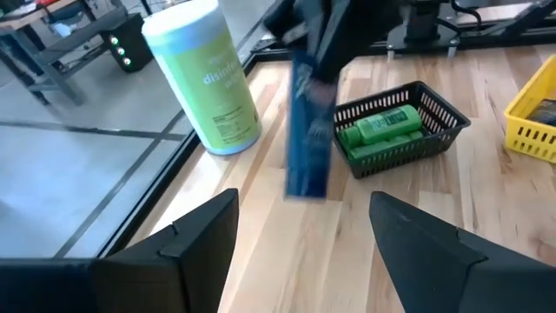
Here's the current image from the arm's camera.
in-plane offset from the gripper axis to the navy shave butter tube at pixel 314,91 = Right: 1 centimeter / up: 3 centimeters
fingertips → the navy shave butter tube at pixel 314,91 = 11 centimeters
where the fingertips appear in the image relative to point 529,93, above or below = Below
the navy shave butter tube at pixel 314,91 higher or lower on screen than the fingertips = Higher
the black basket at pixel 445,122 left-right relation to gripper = Right
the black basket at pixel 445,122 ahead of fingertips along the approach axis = 26 centimeters
